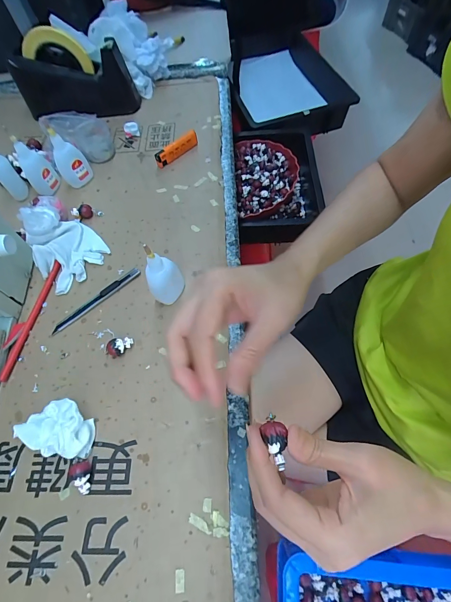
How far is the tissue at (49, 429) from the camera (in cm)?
32.3
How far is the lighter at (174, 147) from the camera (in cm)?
50.5
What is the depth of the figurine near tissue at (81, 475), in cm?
30.6
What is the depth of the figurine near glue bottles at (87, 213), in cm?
46.1
